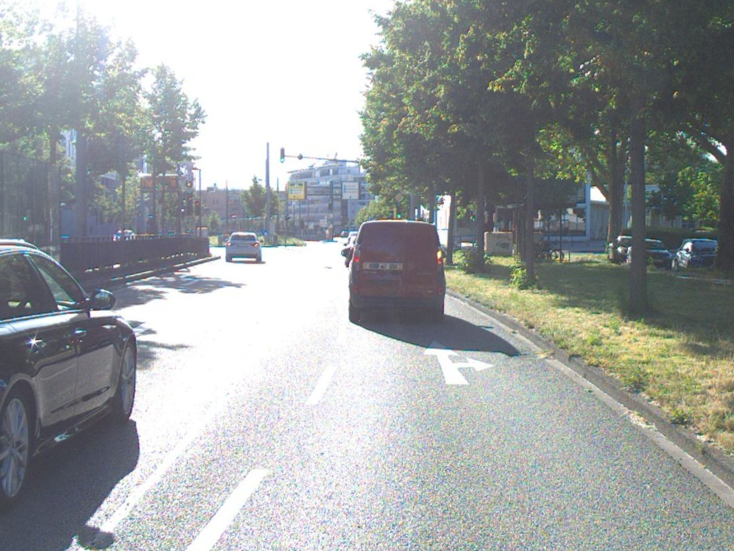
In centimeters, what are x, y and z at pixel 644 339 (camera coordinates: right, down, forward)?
(392, 86, 1547)

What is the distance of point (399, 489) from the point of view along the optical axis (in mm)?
6993

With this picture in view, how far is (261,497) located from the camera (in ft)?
23.0

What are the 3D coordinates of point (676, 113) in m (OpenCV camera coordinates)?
(5.05, -2.52, 17.68)

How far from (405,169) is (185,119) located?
32.1 ft

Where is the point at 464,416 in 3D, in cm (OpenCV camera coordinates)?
(89, 122, 1007)

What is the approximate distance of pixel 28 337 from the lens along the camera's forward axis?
6640 millimetres

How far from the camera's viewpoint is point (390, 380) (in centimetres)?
1247

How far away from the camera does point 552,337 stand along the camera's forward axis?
633 inches

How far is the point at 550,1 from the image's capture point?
17416 mm

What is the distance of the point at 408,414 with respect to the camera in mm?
10174

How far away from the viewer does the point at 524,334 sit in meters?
18.4

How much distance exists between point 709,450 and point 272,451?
3.22 meters

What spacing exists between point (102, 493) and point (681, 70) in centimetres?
1439

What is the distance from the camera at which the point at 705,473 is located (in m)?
7.65

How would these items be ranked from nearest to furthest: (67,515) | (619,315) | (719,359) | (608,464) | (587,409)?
(67,515) < (608,464) < (587,409) < (719,359) < (619,315)

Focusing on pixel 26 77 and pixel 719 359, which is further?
pixel 26 77

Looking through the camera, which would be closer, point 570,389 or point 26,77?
point 570,389

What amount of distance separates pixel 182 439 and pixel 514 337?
10.4 m

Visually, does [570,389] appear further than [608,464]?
Yes

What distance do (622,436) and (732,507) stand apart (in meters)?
2.38

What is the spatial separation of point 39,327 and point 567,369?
28.3ft

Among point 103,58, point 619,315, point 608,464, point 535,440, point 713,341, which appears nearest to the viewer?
point 608,464
